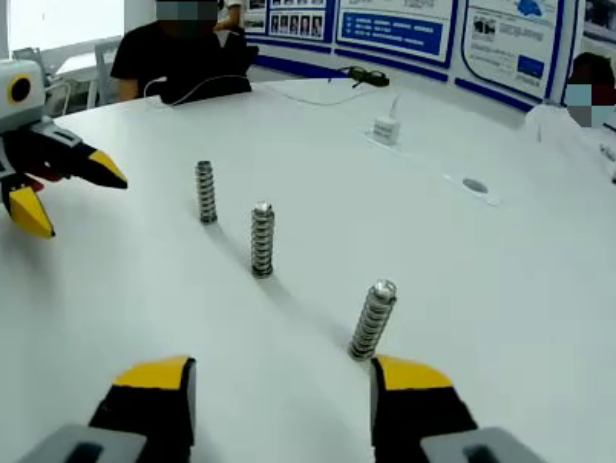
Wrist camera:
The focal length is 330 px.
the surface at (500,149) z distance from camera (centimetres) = 57.8
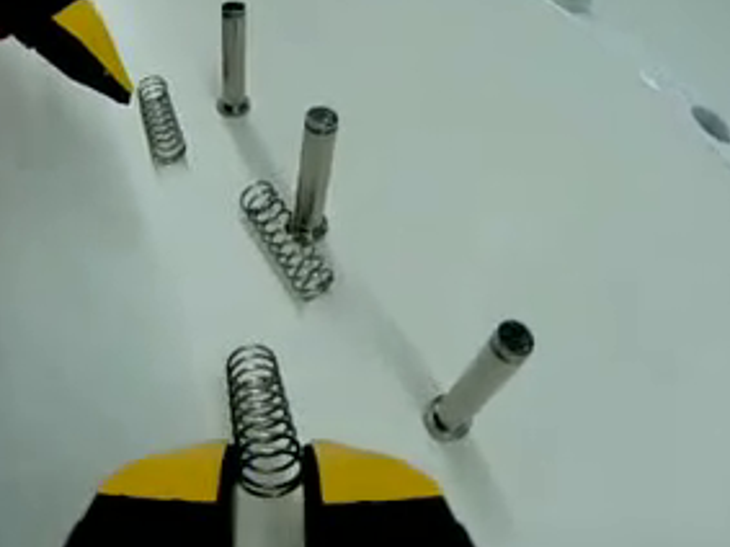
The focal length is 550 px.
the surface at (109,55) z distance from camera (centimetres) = 17.6
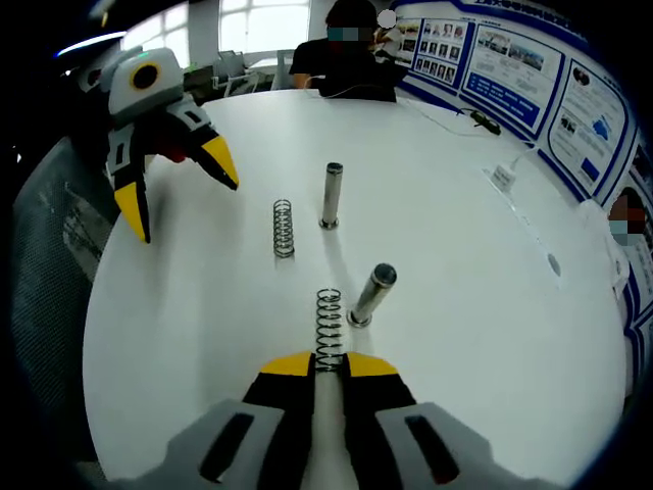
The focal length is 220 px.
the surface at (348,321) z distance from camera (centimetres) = 13.4
